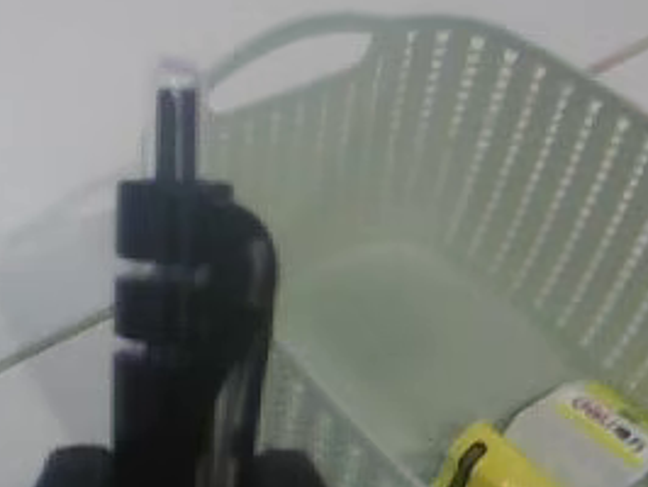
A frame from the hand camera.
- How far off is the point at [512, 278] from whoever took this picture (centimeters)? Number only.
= 44.4
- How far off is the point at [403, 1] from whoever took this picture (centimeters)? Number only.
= 59.4
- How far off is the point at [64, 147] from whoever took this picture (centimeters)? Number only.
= 48.3
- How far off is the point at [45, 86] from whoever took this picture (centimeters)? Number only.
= 50.9
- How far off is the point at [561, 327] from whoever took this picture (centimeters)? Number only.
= 43.5
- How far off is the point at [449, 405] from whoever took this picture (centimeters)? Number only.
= 41.2
